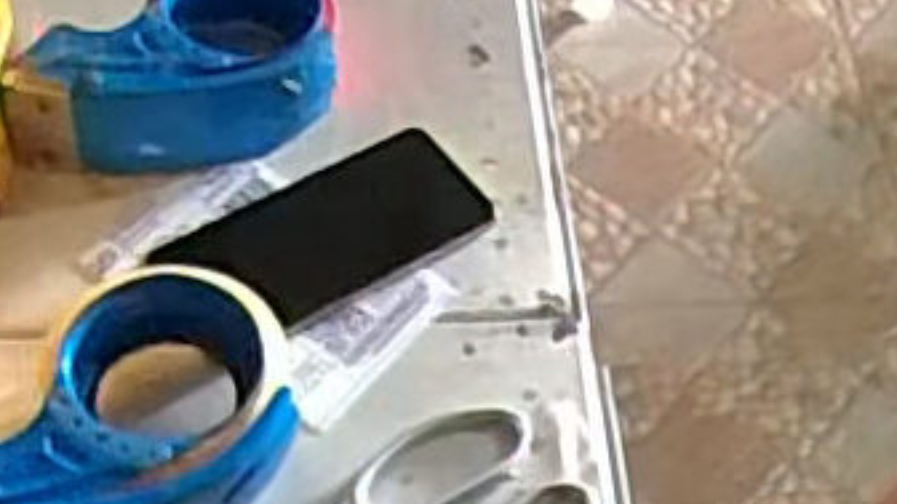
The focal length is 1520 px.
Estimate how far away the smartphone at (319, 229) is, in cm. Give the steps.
Edge pixels: (146, 265), (423, 131)
Real size parallel to the image plane ≈ 14.6 cm
Size in pixels = √((423 − 146)² + (265 − 131)²) = 308 px
Depth = focal length × real size / size in pixels = 1520 × 14.6 / 308 = 72.1 cm
